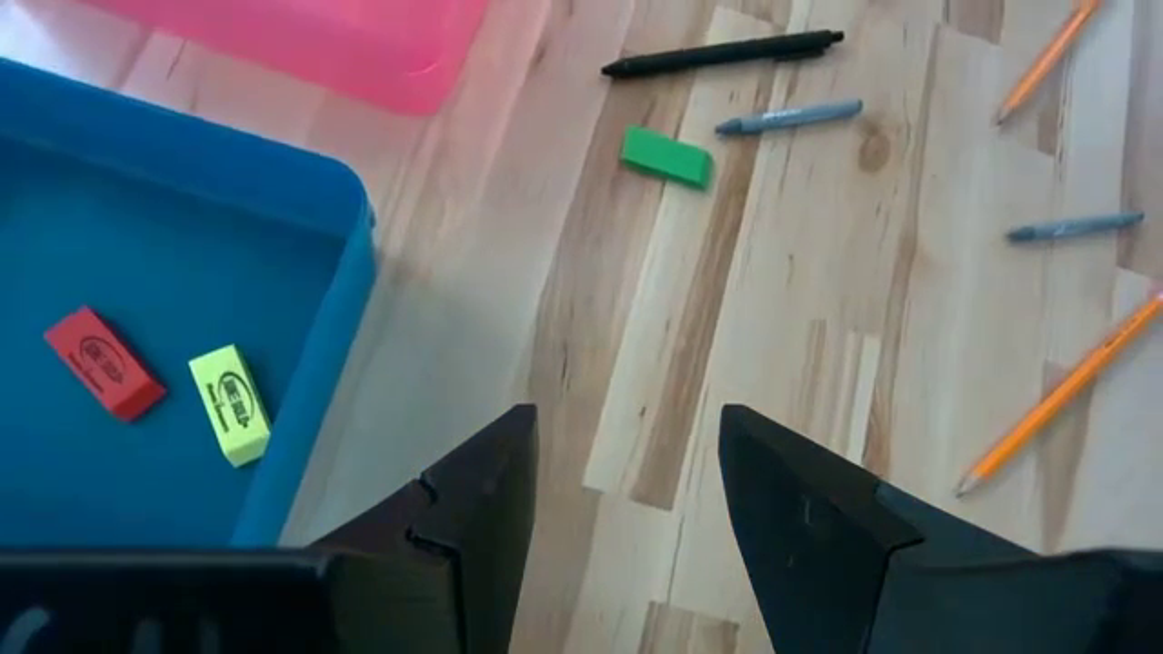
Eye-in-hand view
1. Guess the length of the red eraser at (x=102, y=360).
about 0.053 meters
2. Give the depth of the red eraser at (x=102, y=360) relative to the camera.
about 0.246 meters
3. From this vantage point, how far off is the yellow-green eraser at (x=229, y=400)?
about 0.250 meters
